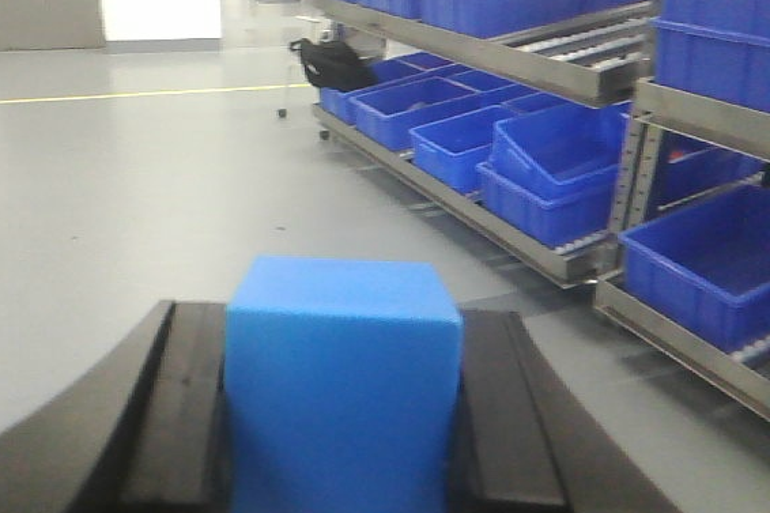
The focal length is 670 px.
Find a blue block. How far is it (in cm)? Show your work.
Pixel: (344, 349)
Opposite edges: (226, 389), (454, 399)
Apparent span = sqrt((454 - 226)**2 + (399 - 389)**2) = 228 px
Physical span ~ 3.2 cm
Distance from the camera = focal length * physical span / apparent span = 670 * 3.2 / 228 = 9.4 cm
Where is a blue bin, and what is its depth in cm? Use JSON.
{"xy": [698, 260], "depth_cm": 158.5}
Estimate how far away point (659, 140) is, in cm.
151.6
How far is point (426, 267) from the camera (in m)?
0.112
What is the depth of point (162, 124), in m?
3.708
